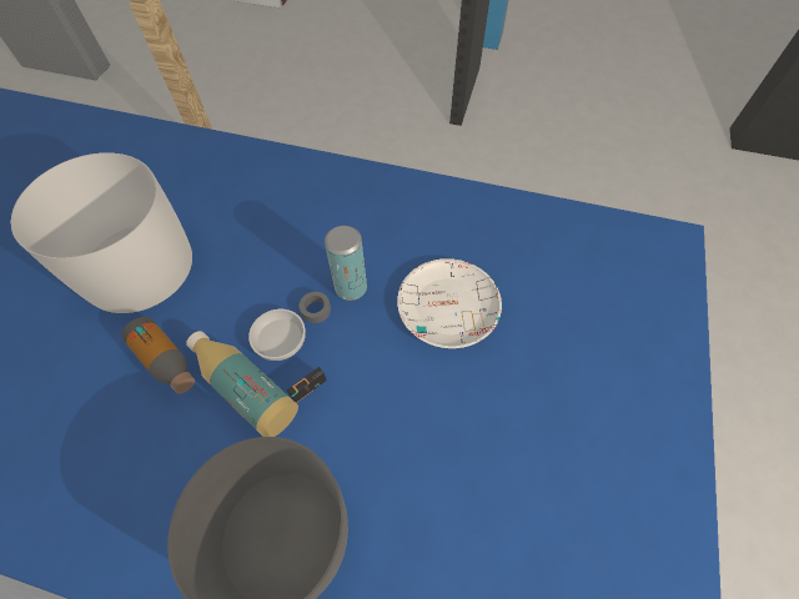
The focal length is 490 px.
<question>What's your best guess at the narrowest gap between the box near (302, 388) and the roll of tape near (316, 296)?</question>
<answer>approx. 0.090 m</answer>
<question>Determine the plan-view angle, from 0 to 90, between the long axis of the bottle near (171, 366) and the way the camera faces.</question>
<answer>approx. 45 deg</answer>
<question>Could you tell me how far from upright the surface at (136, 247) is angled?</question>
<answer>approx. 0 deg</answer>
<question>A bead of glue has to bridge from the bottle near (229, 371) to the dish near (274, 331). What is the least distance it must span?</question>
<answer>approx. 0.016 m</answer>
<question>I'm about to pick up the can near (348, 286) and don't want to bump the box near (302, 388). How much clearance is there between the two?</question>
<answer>approx. 0.132 m</answer>
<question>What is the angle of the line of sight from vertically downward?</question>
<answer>approx. 31 deg</answer>
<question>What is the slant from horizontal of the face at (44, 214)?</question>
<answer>approx. 89 deg</answer>
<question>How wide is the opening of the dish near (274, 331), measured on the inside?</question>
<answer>approx. 0.080 m</answer>
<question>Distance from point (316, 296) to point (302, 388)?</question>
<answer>approx. 0.161 m</answer>
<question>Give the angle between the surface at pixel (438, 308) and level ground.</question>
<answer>approx. 0 deg</answer>
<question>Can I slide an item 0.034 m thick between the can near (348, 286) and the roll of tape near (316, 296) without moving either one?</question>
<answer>no</answer>
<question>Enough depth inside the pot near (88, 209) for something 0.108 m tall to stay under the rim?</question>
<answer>yes</answer>
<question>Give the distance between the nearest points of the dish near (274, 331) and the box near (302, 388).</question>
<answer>approx. 0.048 m</answer>
